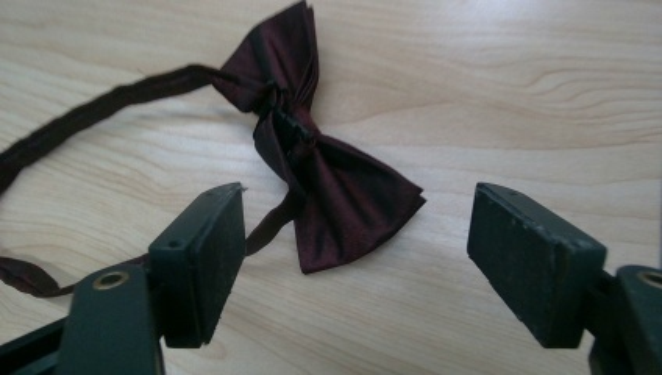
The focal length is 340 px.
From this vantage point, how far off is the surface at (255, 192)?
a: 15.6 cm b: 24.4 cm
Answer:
a: 15.6 cm
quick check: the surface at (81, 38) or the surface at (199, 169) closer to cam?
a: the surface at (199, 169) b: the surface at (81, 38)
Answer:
a: the surface at (199, 169)
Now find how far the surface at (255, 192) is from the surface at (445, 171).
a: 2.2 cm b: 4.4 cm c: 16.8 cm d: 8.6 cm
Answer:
d: 8.6 cm
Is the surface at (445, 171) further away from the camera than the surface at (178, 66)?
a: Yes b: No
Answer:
b: No
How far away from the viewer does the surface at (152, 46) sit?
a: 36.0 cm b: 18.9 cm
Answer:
b: 18.9 cm
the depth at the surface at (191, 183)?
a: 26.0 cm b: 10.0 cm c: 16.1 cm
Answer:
c: 16.1 cm
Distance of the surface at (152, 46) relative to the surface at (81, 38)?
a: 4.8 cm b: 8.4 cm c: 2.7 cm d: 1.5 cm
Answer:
a: 4.8 cm
